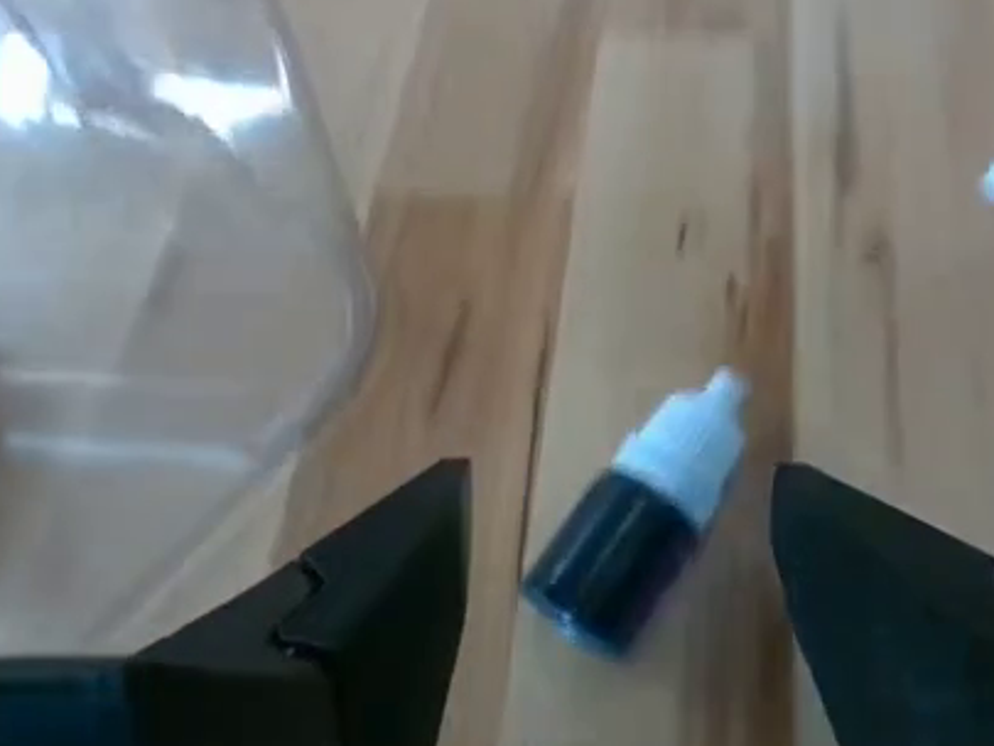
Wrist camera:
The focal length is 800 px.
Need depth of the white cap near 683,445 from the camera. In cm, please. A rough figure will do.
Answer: 12
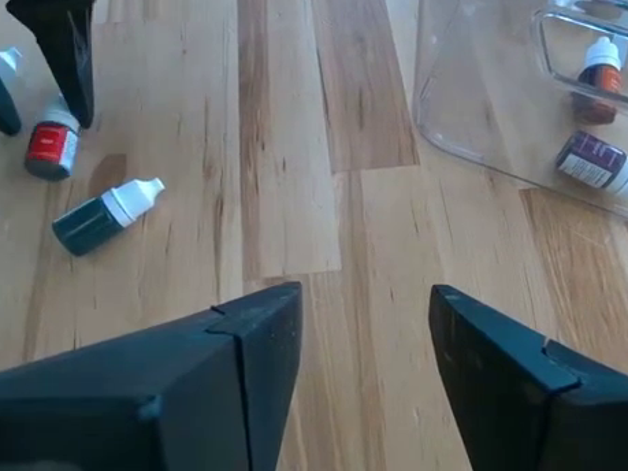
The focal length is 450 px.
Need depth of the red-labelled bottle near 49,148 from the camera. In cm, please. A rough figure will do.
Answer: 21
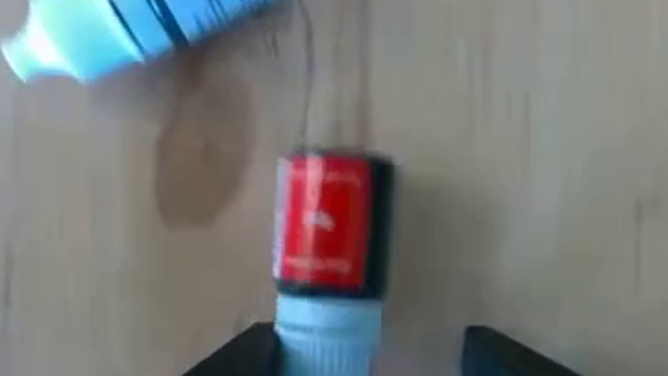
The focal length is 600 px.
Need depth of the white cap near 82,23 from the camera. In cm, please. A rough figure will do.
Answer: 9
